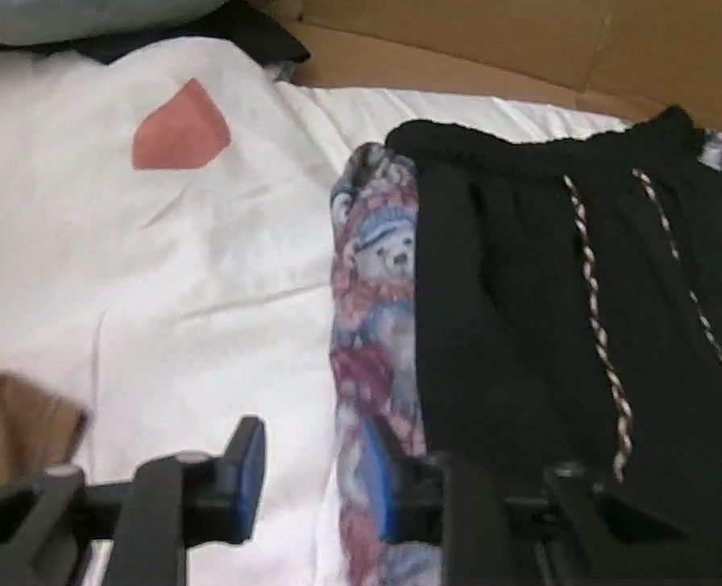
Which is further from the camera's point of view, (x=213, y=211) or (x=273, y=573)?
(x=213, y=211)

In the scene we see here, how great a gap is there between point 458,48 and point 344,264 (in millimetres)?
334

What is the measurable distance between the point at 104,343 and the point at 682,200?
15.82 inches

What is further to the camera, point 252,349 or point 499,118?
point 499,118

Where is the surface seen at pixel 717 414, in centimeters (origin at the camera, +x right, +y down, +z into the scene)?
(21.5, 7.3, 30.6)

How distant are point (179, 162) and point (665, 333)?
1.063ft

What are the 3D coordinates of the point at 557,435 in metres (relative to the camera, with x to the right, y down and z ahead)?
(0.100, 0.071, 0.284)

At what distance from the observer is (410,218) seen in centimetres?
32.4

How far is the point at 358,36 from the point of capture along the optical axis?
0.566 m

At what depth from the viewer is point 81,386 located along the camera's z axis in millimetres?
291

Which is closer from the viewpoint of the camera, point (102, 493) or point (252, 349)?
point (102, 493)

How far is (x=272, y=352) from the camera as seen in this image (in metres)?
0.322

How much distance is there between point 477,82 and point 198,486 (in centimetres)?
51.6

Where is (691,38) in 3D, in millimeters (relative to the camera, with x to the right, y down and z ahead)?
(309, -231, 452)

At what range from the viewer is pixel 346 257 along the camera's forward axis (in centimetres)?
32.4

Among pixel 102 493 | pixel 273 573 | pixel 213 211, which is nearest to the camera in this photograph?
pixel 102 493

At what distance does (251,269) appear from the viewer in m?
0.346

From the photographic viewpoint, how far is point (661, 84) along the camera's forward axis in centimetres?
49.8

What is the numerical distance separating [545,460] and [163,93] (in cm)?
32.1

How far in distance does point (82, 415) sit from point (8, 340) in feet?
0.244

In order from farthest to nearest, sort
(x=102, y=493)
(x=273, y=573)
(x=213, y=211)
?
(x=213, y=211) > (x=273, y=573) > (x=102, y=493)

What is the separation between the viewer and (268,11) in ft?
1.844

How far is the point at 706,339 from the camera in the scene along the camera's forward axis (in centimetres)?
33.3
